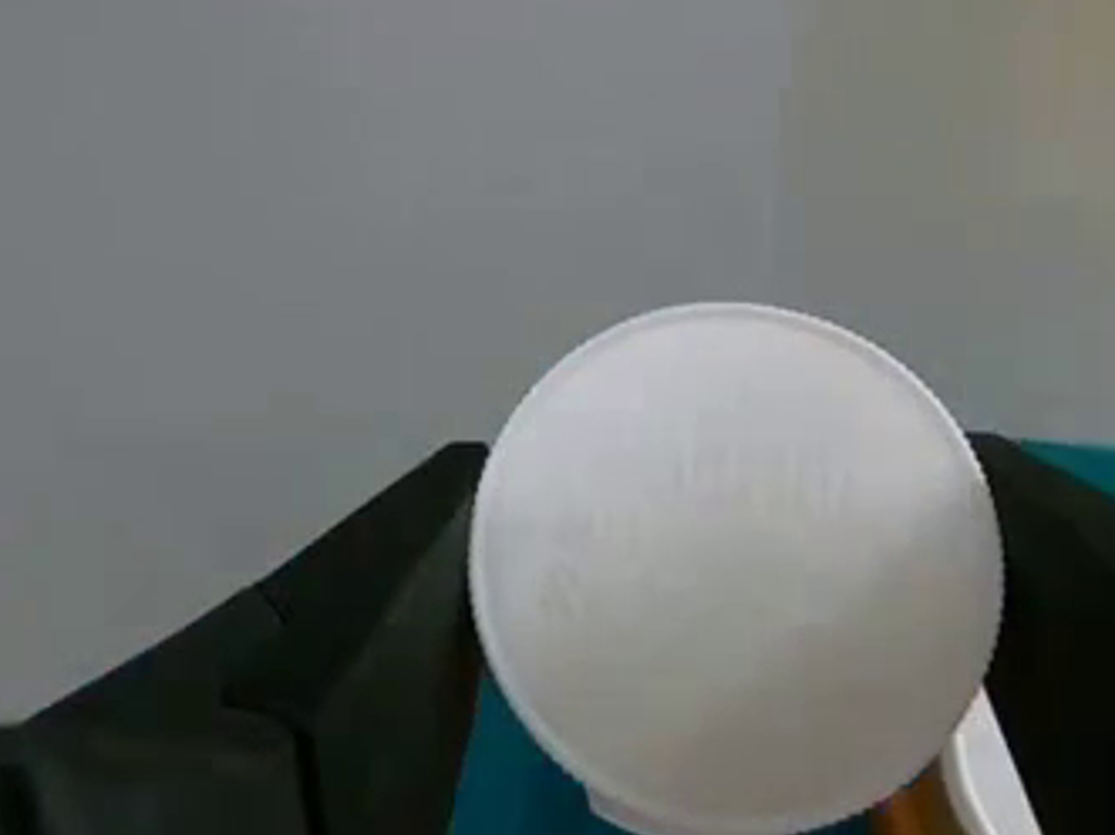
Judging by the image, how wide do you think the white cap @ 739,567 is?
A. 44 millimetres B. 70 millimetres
A

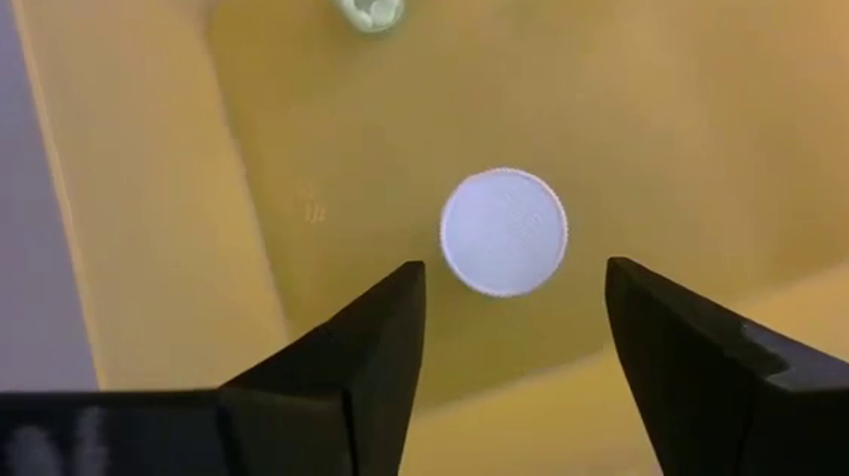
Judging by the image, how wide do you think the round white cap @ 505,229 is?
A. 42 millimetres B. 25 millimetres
B

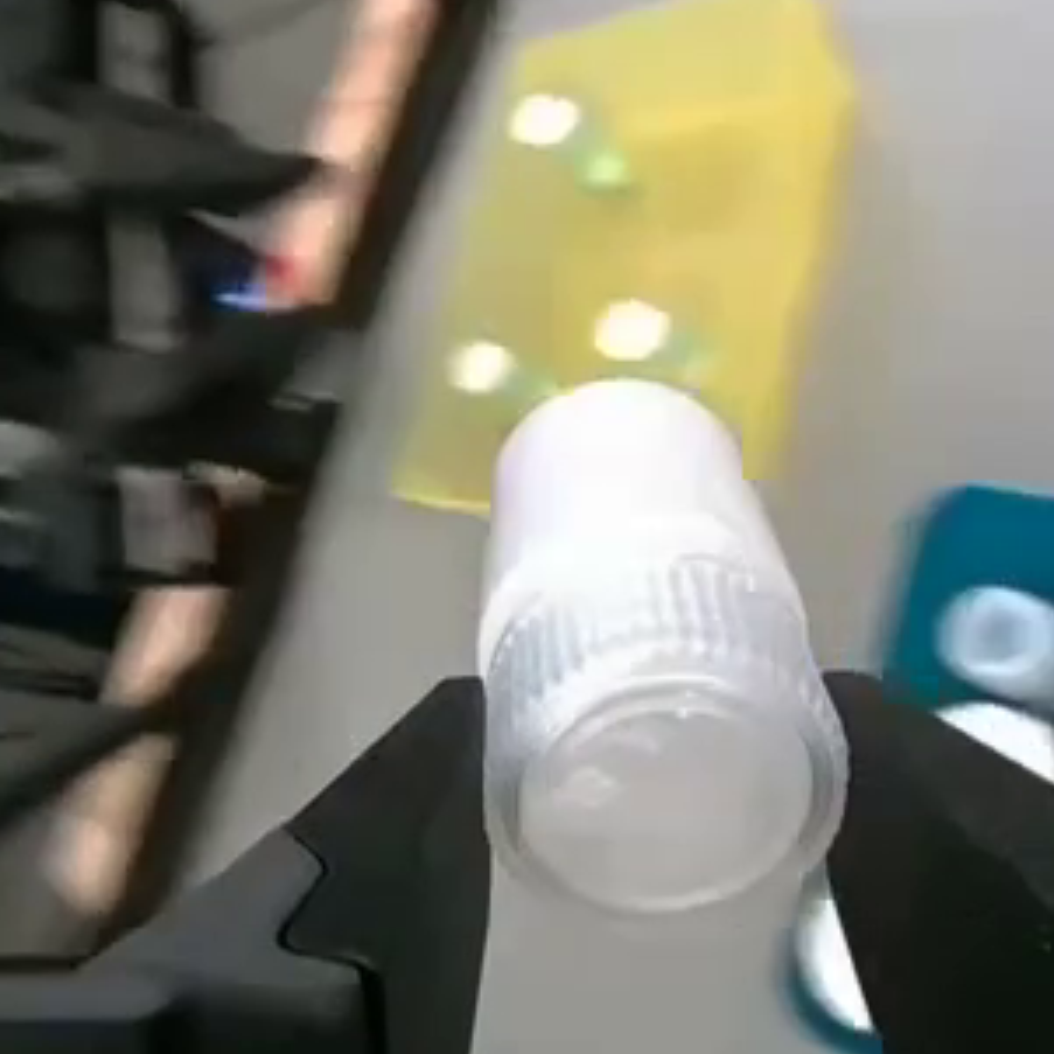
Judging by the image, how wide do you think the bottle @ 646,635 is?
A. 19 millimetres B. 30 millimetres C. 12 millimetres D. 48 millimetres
B

